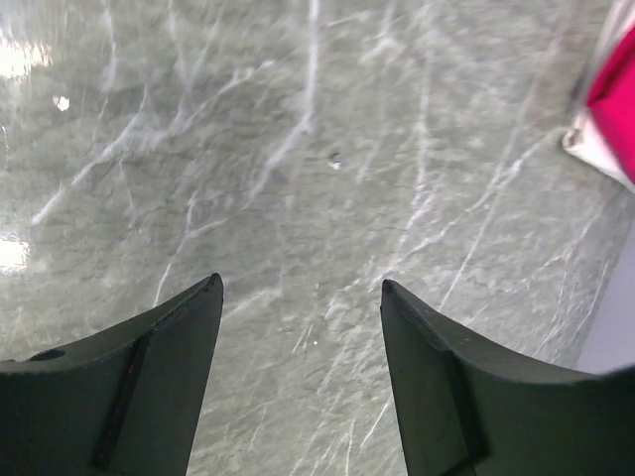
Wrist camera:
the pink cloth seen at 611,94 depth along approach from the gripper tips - 27.6 cm
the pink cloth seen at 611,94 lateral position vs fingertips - 29.5 cm right
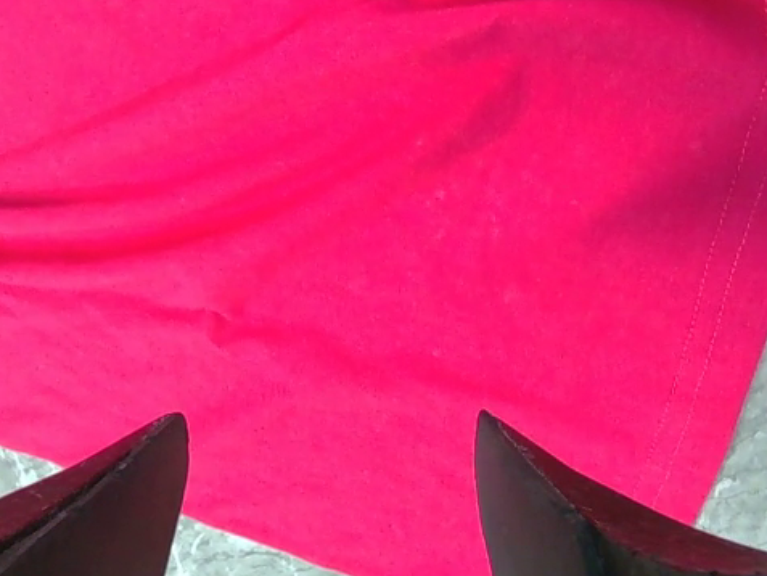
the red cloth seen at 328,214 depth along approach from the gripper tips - 10.0 cm
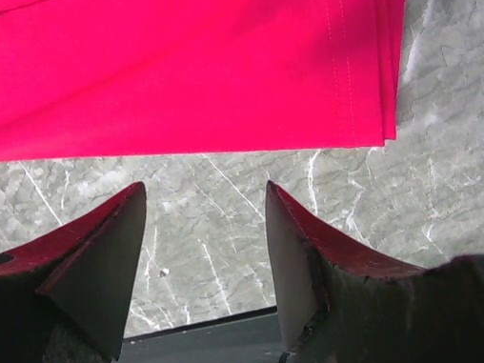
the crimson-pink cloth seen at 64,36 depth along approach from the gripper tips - 10.4 cm
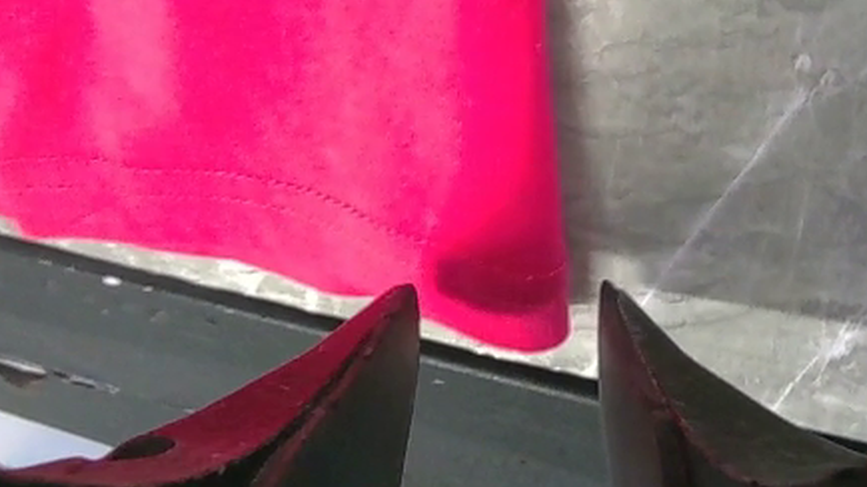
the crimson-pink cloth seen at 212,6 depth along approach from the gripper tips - 3.2 cm
